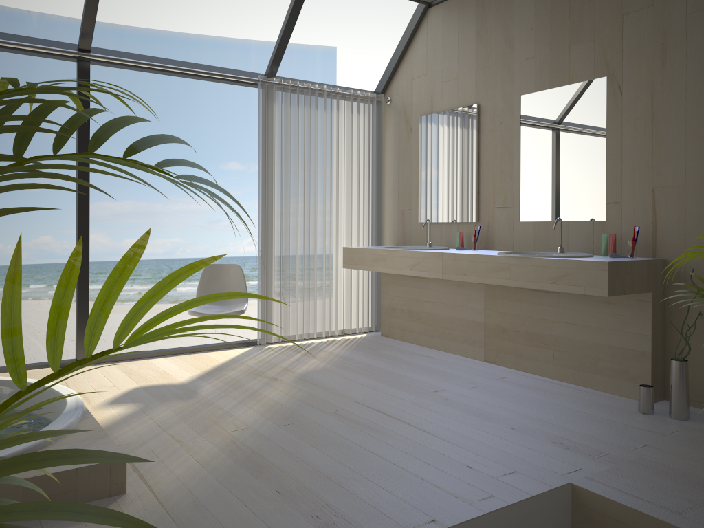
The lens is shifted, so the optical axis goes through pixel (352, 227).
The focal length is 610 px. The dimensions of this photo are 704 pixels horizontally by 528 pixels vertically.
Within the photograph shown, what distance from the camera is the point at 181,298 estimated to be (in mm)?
14465

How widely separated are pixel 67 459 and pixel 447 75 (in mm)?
4599

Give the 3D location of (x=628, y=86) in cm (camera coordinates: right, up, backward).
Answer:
(160, 81, -351)

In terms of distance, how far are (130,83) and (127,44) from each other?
2.94ft

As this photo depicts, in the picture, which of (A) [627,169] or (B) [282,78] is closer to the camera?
(A) [627,169]

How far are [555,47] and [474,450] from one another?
263cm

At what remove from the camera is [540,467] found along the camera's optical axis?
2392 millimetres

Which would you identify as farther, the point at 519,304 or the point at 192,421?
the point at 519,304

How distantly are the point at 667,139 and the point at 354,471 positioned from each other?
243cm

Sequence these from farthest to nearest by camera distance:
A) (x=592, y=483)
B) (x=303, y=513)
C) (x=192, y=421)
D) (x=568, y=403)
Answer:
(x=568, y=403) > (x=192, y=421) > (x=592, y=483) > (x=303, y=513)

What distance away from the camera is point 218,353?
14.8 feet

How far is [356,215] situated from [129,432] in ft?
9.28

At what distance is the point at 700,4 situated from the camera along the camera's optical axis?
3181mm

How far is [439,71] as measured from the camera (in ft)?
15.9

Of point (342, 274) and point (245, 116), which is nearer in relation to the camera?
point (342, 274)

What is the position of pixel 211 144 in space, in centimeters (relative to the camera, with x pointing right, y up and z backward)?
(-339, 201, -1469)

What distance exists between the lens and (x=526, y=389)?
3539 mm

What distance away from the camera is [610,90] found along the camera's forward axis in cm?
360

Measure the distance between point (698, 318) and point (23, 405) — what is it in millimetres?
3480

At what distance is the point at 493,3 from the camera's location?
4.37m

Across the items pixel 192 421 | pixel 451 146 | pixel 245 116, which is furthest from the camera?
pixel 245 116

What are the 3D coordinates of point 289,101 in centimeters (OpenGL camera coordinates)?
(-50, 100, -481)

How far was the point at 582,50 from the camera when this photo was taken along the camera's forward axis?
148 inches
